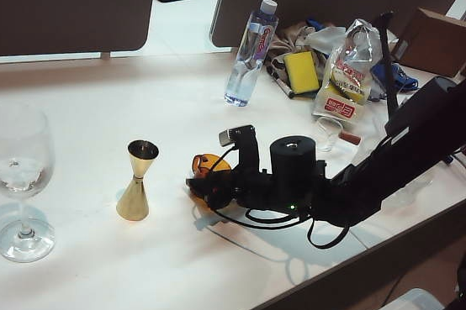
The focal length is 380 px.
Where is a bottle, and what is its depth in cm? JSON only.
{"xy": [262, 21], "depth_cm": 80.1}
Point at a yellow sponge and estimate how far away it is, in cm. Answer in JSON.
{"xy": [299, 63], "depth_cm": 101.7}
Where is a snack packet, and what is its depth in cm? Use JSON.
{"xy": [341, 97], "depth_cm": 93.1}
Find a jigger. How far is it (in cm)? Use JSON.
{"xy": [132, 207], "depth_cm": 59.3}
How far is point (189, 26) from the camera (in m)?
1.204
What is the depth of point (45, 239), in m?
0.536
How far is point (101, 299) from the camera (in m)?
0.498
